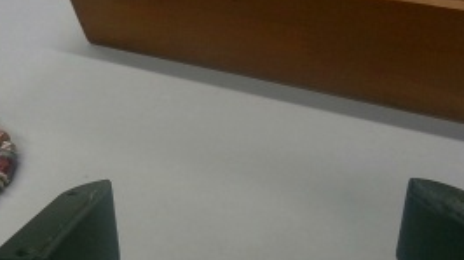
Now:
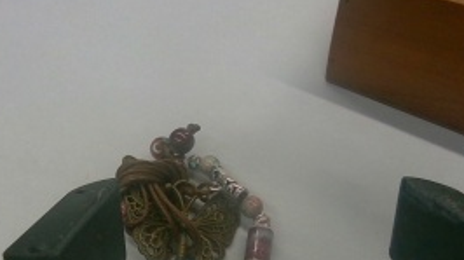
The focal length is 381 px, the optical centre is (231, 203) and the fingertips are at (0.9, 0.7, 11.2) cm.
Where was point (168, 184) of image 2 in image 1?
out of view
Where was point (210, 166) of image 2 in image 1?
out of view
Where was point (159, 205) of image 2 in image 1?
out of view
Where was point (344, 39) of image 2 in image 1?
[83, 4]
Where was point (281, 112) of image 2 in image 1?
[48, 71]
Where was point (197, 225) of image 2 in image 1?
out of view
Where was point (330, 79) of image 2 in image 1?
[91, 40]
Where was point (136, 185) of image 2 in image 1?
out of view
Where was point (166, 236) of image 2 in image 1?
out of view
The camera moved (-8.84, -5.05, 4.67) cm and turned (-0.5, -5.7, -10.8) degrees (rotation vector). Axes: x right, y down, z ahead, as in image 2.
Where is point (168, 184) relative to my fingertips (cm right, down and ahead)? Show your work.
In image 1: out of view, so can't triangulate
Depth by eye ≈ 13.2 cm
Right of the camera = (x − centre x) × depth ÷ focal length = (168 − 231) × 13.2 ÷ 381 = -2.2 cm
Down from the camera = (y − centre y) × depth ÷ focal length = (184 − 203) × 13.2 ÷ 381 = -0.7 cm
Offset = (right, down, depth) − fingertips = (-2.2, -0.7, 13.2) − (0.9, 0.7, 11.2) = (-3.1, -1.4, 2.0) cm
Would the fingertips close on that exact spot? no
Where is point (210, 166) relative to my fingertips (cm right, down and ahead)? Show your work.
In image 1: out of view, so can't triangulate
Depth by eye ≈ 14.4 cm
Right of the camera = (x − centre x) × depth ÷ focal length = (210 − 231) × 14.4 ÷ 381 = -0.8 cm
Down from the camera = (y − centre y) × depth ÷ focal length = (166 − 203) × 14.4 ÷ 381 = -1.4 cm
Offset = (right, down, depth) − fingertips = (-0.8, -1.4, 14.4) − (0.9, 0.7, 11.2) = (-1.7, -2.1, 3.2) cm
Would the fingertips close on that exact spot? no
